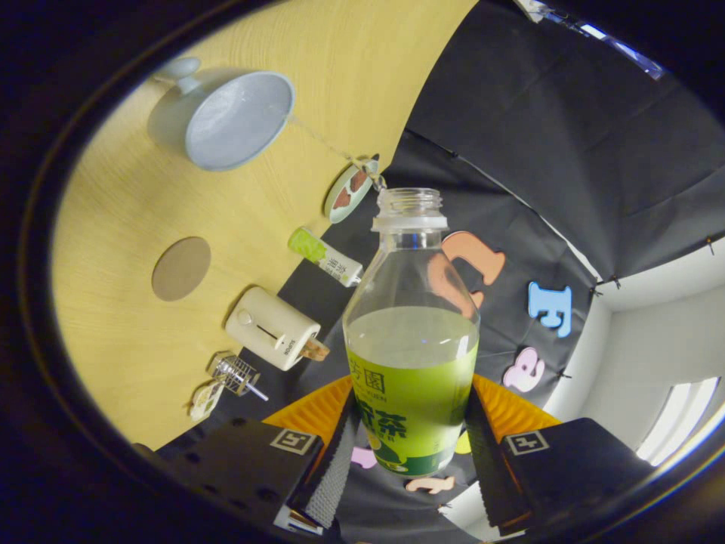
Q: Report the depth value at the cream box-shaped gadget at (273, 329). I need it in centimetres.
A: Approximately 44.5 cm.
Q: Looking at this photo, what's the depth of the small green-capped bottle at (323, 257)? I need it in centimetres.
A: Approximately 50.1 cm.
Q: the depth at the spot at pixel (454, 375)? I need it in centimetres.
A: Approximately 8.4 cm.
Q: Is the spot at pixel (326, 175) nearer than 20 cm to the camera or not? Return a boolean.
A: False
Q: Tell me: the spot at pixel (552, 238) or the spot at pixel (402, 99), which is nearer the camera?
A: The spot at pixel (402, 99).
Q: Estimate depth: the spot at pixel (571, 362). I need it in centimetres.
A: Approximately 89.7 cm.
